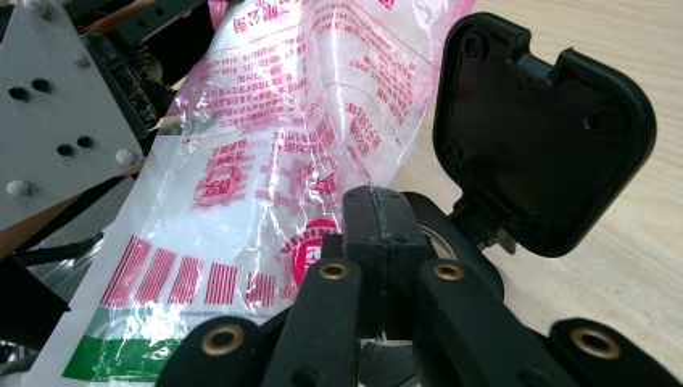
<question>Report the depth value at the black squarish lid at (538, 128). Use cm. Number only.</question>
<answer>10.8</answer>
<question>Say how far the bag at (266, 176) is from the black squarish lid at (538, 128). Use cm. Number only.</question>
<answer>9.3</answer>
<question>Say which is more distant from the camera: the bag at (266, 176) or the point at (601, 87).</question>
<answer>bag at (266, 176)</answer>
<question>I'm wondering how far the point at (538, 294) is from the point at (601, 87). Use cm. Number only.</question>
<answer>15.7</answer>
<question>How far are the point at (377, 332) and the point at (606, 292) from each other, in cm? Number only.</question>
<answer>18.2</answer>
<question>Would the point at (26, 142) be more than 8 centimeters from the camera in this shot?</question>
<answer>yes</answer>
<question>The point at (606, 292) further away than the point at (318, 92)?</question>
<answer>yes</answer>
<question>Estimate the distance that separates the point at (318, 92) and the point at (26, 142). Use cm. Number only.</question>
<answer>10.7</answer>
